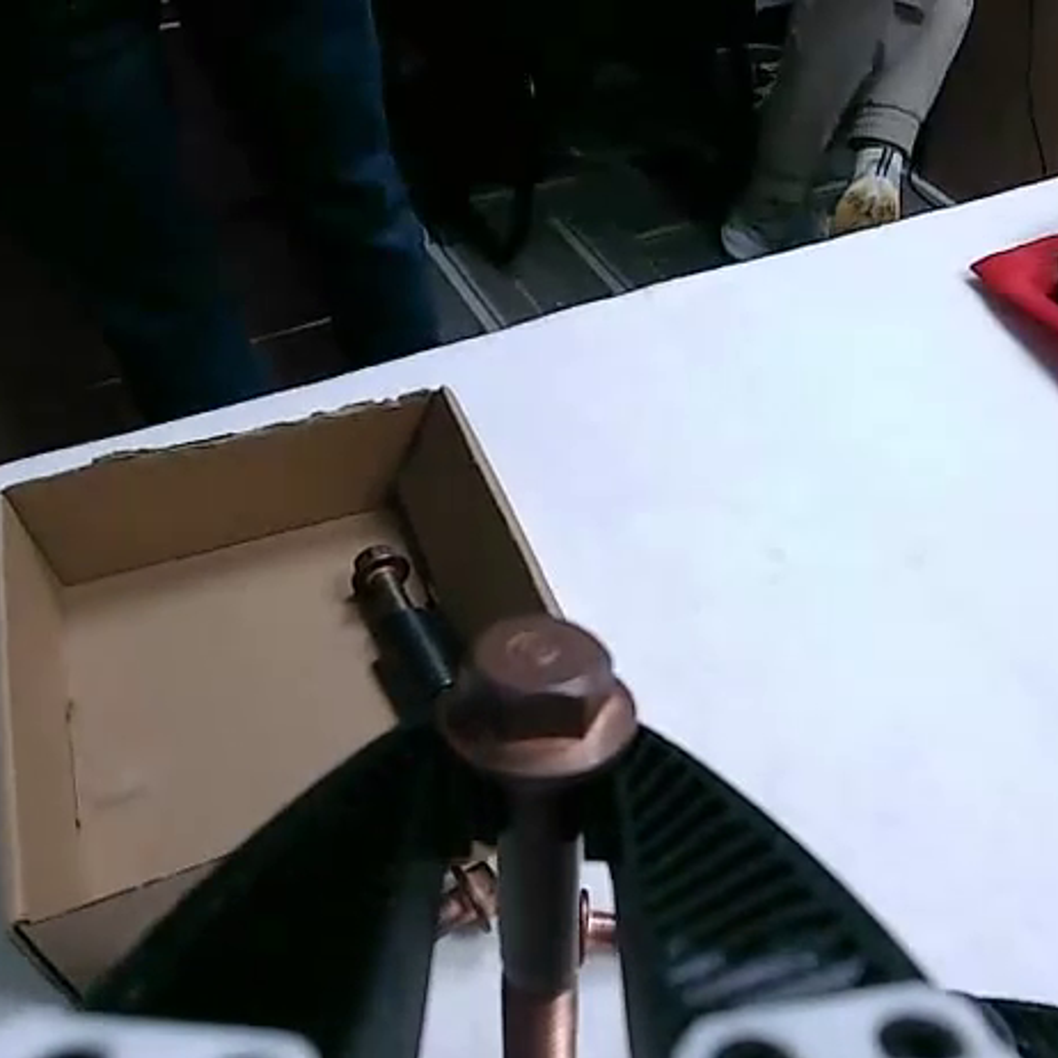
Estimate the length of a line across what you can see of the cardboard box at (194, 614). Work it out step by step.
Real span ≈ 17.7 cm
Edge pixels: (0, 771), (456, 403)
Apparent span = √((456 − 0)² + (771 − 403)²) = 586 px
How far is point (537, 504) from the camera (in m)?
0.40
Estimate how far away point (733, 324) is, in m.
0.48
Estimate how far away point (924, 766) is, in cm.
33.0
